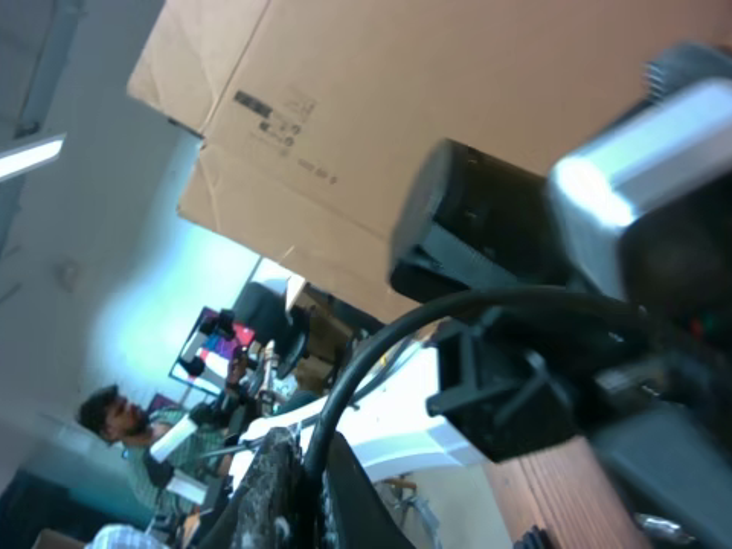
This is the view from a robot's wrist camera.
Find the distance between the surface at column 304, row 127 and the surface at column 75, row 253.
3.35 m
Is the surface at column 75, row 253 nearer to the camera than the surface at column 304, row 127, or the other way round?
the surface at column 304, row 127
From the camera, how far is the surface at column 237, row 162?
0.83 m
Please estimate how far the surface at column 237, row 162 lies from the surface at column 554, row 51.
0.56 m
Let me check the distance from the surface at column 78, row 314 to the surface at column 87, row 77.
1.77 m
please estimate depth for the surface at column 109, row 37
2.99 m
